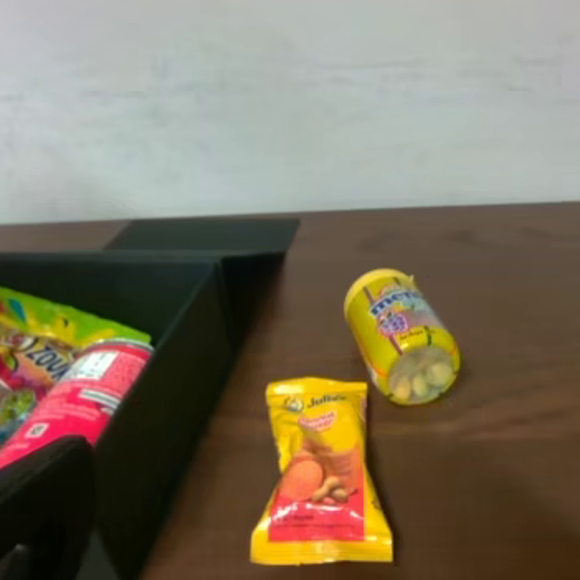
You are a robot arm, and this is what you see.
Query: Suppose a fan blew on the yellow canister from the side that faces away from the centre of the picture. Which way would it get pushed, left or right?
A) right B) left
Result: B
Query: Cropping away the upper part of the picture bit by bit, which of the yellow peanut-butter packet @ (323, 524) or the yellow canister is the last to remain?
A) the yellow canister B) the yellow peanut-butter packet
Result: B
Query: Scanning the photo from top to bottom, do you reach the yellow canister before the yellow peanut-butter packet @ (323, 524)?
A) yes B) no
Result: A
